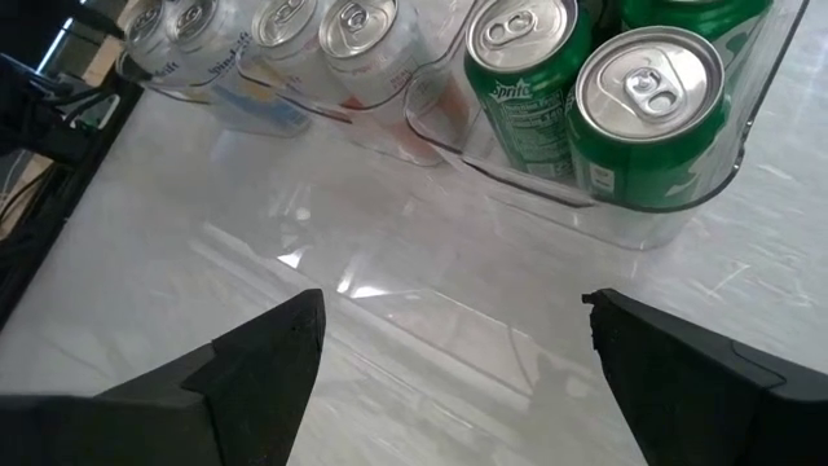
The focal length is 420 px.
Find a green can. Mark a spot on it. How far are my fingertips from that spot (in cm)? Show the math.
Where the fingertips would meet: pixel (463, 306), depth ≈ 10.9 cm
Green can: pixel (648, 111), depth ≈ 17.0 cm
Ahead = object depth - fingertip depth = 17.0 - 10.9 = 6.1 cm
Right of the fingertips ≈ 8.1 cm
Down from the fingertips ≈ -6.8 cm
Straight-line distance = sqrt(ahead^2 + right^2 + down^2) = sqrt(6.1^2 + 8.1^2 + (-6.8)^2) = 12.2 cm
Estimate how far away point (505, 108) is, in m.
0.221
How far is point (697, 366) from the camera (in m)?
0.070
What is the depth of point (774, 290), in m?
0.241
